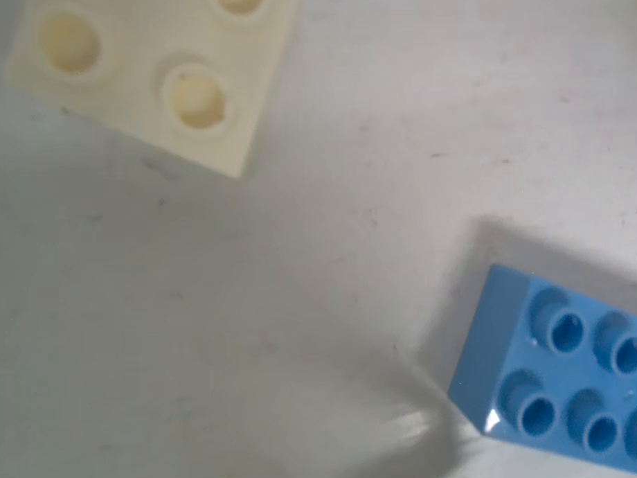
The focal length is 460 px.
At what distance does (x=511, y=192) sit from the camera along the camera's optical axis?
0.10 metres

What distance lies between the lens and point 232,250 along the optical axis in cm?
9.7

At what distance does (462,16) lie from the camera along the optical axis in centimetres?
9.5

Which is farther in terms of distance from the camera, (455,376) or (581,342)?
(455,376)

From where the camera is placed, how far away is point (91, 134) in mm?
95

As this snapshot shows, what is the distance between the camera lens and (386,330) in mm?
100

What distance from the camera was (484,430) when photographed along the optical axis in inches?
3.35

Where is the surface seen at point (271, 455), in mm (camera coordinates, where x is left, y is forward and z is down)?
(9, 101, 43)

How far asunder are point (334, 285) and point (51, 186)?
5.1 centimetres

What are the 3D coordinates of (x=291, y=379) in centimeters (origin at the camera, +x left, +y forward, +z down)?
(0.5, 10.0, 2.8)

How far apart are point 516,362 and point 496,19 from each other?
0.07 meters

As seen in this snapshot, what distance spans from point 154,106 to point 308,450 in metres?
0.07

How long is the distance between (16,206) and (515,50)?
3.85 inches

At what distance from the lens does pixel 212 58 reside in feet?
0.25

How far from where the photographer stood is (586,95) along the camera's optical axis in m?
0.10
